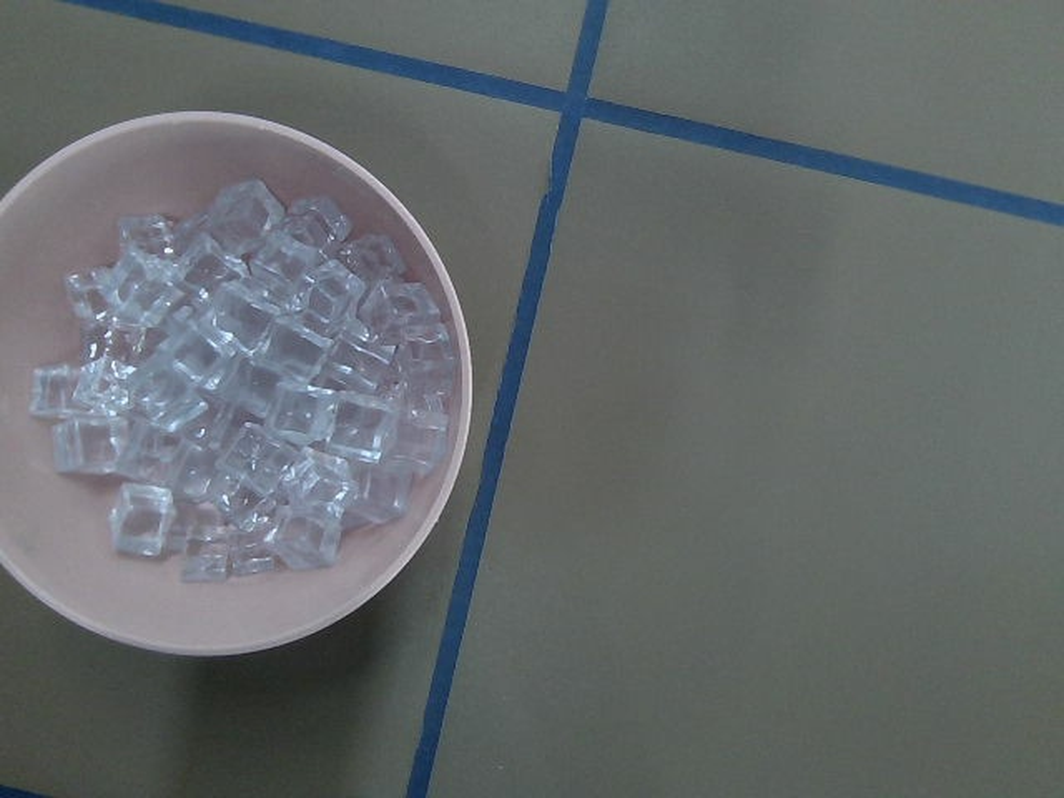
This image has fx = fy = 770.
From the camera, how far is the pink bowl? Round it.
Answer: ~0.31 m.
